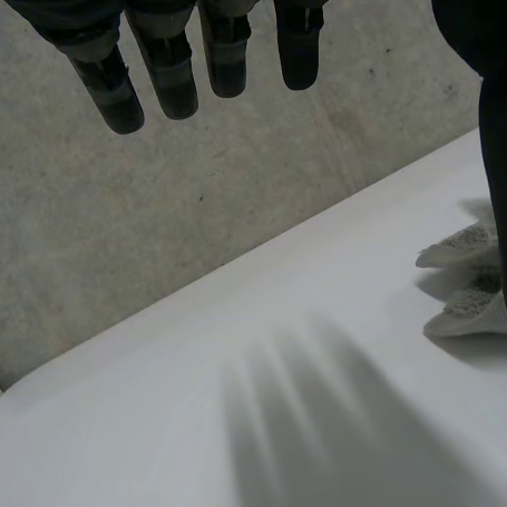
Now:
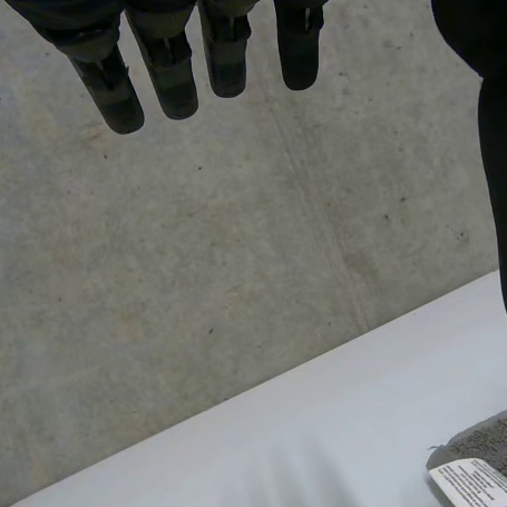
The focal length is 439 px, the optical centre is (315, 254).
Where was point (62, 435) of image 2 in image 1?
[70, 305]
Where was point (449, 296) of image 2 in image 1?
[437, 152]
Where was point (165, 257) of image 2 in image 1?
[145, 124]
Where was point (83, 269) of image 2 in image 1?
[60, 140]
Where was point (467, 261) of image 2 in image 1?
[455, 116]
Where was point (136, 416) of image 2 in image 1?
[138, 284]
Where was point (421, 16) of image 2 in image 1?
out of view
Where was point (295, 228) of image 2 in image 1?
[277, 87]
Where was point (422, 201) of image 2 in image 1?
[409, 52]
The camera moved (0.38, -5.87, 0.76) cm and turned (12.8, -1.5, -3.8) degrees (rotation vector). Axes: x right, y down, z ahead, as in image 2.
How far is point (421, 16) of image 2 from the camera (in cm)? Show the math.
Same point in image 1: out of view, so can't triangulate
Depth by eye ≈ 69.6 cm
